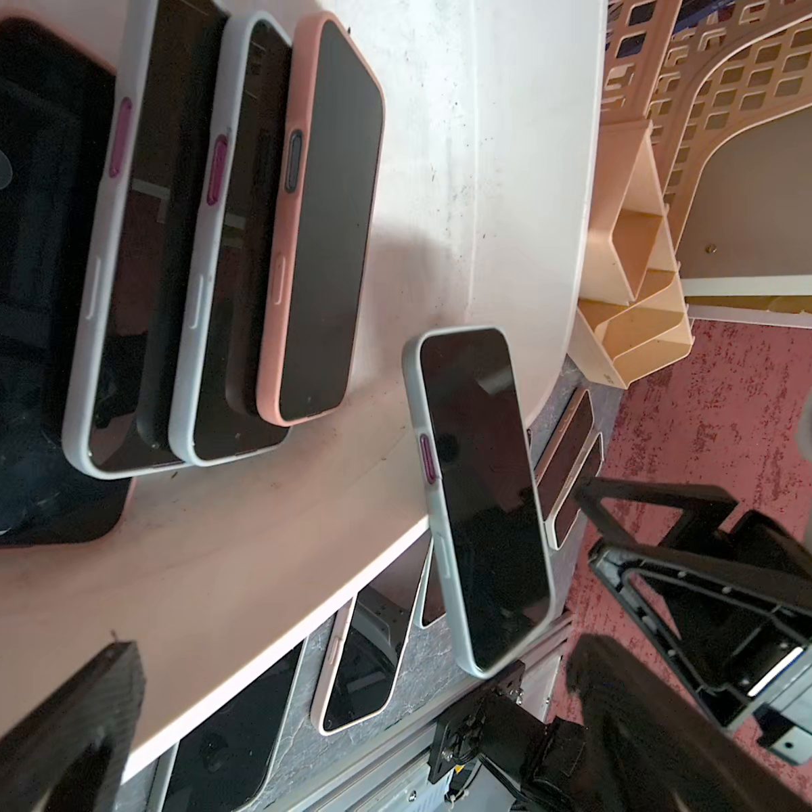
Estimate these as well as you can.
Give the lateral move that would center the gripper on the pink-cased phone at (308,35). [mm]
left: 19 mm
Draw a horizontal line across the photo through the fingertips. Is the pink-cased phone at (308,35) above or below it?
above
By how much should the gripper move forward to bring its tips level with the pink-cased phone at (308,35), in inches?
5.7 in
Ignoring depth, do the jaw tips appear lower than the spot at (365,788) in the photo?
no
